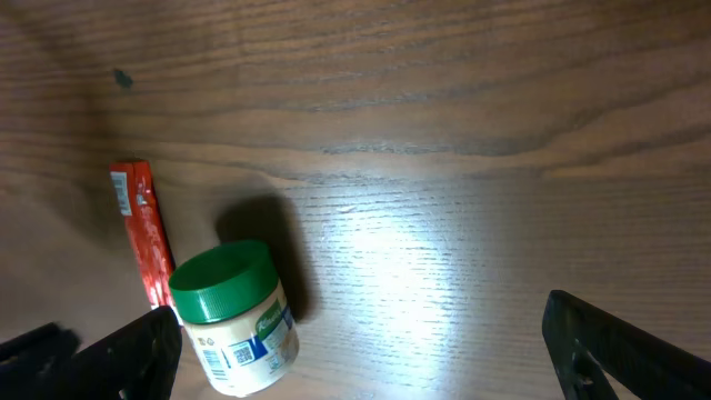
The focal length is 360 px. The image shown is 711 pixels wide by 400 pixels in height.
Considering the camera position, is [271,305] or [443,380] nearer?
[271,305]

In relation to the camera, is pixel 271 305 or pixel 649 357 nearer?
pixel 649 357

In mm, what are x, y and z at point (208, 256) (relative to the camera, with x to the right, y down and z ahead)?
(-98, 39, 246)

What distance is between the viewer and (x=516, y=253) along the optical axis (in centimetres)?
21.7

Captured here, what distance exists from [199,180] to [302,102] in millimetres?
100

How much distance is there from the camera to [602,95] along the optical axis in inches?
6.92

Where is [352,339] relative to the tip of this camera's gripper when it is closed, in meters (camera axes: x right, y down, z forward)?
(0.001, 0.073, 0.180)

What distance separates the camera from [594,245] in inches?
7.98

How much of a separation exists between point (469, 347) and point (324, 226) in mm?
131

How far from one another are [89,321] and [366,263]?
301mm

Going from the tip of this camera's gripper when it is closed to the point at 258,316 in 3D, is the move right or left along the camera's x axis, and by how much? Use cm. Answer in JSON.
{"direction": "left", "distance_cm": 5.7}

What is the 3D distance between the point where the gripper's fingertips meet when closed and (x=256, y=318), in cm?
14.1

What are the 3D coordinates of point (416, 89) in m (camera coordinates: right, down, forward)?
(0.035, -0.060, 0.198)

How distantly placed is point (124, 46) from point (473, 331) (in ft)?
0.983

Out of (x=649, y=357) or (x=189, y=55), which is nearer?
(x=649, y=357)

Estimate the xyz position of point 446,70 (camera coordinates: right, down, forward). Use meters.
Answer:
(0.050, -0.068, 0.190)

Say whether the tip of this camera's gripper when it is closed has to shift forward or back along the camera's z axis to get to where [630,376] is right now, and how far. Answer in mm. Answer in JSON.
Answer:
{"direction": "back", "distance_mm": 29}

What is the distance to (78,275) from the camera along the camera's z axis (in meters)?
0.333

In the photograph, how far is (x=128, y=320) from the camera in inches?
13.31

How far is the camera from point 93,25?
0.234 metres

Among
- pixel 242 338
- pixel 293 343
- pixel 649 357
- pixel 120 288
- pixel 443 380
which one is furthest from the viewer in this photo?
pixel 120 288

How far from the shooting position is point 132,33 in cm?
22.9

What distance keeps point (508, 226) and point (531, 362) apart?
10.3 cm

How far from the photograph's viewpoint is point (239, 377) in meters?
0.222

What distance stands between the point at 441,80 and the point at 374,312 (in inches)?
6.43

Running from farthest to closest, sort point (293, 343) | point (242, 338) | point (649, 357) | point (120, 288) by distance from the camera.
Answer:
1. point (120, 288)
2. point (293, 343)
3. point (242, 338)
4. point (649, 357)

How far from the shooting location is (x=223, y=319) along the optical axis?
0.212 m
